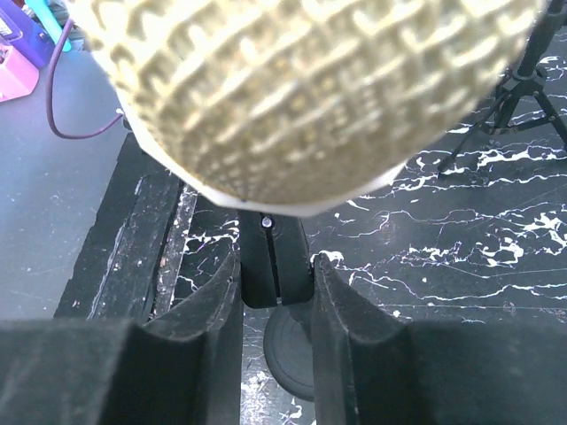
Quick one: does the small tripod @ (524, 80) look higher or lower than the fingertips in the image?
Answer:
higher
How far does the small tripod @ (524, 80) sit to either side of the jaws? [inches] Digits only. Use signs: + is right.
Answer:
+10.1
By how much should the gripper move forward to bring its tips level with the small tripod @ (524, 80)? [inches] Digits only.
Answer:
10.4
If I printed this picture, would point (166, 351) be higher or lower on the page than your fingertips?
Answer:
lower
